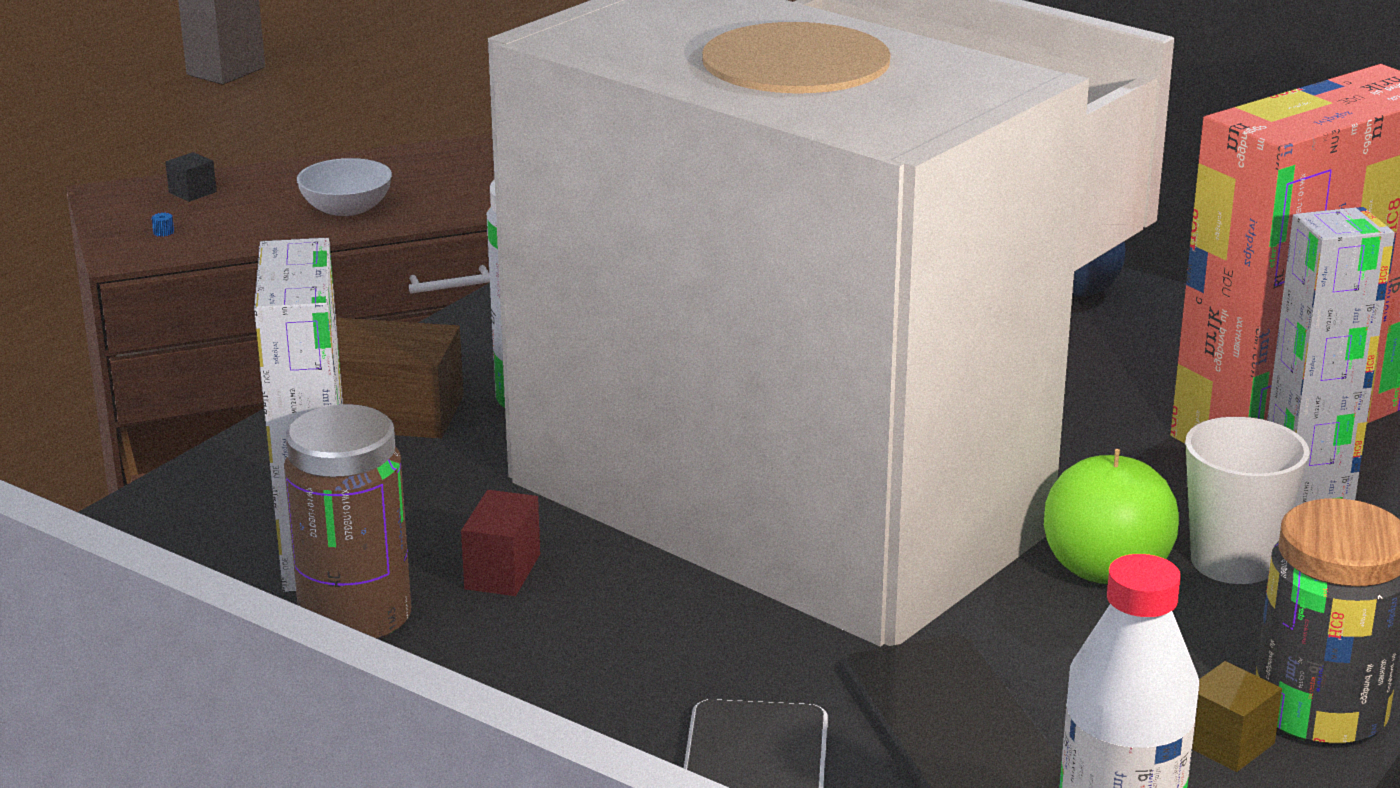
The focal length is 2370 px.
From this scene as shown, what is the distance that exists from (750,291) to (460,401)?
0.340 m

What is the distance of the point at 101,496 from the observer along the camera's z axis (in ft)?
10.728

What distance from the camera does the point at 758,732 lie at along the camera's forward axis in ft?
3.922

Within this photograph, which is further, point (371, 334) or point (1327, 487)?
point (371, 334)

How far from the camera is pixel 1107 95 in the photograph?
1.335m

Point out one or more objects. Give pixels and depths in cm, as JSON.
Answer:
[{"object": "cube", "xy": [1235, 716], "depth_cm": 116.7}, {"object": "box", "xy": [1330, 342], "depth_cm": 132.9}]

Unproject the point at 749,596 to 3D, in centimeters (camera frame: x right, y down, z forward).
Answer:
(2.8, 11.3, 132.2)

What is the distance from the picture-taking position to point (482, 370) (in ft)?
5.131

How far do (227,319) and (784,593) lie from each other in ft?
5.365

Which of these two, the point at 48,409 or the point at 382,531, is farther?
the point at 48,409

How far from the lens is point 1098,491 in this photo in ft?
4.259

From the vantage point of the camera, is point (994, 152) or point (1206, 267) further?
point (1206, 267)

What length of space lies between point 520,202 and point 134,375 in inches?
62.33

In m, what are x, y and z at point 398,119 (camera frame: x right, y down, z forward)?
(-0.575, -0.523, 4.519)

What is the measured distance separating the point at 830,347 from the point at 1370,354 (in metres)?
0.334

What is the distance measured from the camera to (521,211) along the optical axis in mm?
1338

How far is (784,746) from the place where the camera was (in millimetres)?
1185

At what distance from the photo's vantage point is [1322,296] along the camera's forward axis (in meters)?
1.313
